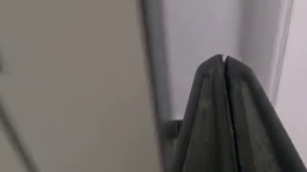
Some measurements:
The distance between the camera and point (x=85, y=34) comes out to 0.521 meters.
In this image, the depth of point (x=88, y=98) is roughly 0.611 meters.
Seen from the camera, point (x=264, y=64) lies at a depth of 0.613 meters.
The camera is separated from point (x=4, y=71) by 0.581 meters.
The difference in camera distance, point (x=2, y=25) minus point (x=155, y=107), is -0.095 meters.
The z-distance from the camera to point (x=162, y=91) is 0.634 meters.
